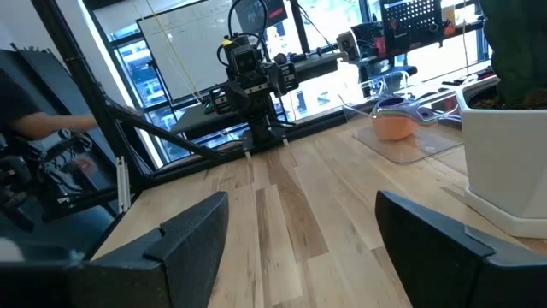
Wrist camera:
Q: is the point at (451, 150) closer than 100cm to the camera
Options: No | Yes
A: Yes
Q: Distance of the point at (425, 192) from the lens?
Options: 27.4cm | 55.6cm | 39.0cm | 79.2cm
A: 39.0cm
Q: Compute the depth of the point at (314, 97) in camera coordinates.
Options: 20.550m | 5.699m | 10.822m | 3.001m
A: 3.001m
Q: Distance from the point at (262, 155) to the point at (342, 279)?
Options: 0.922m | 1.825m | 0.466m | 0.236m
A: 0.466m
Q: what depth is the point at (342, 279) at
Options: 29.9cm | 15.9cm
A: 29.9cm
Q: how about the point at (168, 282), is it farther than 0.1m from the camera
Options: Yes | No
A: No
